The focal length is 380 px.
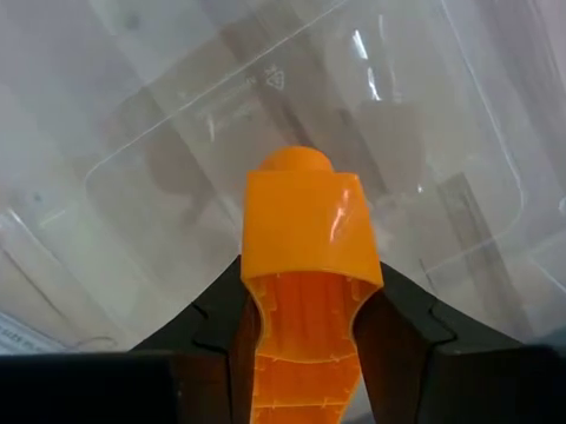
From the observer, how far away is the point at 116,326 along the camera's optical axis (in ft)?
0.58

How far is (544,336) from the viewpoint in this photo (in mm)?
182

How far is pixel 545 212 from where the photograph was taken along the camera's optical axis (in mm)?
160

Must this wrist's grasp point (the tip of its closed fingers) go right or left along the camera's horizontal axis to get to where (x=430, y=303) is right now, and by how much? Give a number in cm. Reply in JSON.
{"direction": "right", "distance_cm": 2.1}

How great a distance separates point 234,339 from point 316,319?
4.5cm

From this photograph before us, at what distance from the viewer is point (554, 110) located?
14.5 centimetres

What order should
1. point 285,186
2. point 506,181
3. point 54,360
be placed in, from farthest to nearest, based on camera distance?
1. point 506,181
2. point 285,186
3. point 54,360

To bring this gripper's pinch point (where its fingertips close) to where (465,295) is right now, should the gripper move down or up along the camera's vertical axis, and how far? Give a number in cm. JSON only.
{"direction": "down", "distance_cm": 1.9}

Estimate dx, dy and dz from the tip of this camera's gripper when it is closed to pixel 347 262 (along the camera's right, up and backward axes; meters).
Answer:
(0.006, 0.007, 0.026)

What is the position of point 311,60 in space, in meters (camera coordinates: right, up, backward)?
(0.010, 0.054, -0.137)

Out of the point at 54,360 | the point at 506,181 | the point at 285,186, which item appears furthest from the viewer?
the point at 506,181

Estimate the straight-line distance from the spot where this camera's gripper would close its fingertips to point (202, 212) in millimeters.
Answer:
64

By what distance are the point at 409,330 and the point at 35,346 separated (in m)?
0.19

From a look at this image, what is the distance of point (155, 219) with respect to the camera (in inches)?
6.18

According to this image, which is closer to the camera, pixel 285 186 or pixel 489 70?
pixel 285 186

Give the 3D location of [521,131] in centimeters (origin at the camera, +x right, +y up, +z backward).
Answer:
(9.1, 3.1, -14.8)

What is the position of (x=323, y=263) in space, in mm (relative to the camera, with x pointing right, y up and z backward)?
(9, -11, -82)

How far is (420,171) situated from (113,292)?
5.55 inches

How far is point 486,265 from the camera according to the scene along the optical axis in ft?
0.55

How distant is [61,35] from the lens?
13.2 cm

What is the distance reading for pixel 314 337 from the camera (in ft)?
0.34

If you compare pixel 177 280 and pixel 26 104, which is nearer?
pixel 26 104

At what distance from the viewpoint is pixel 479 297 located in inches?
6.83

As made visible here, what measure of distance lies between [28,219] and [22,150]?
0.03 m

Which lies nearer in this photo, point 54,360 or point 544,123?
point 54,360

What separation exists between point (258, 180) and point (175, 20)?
0.240 feet
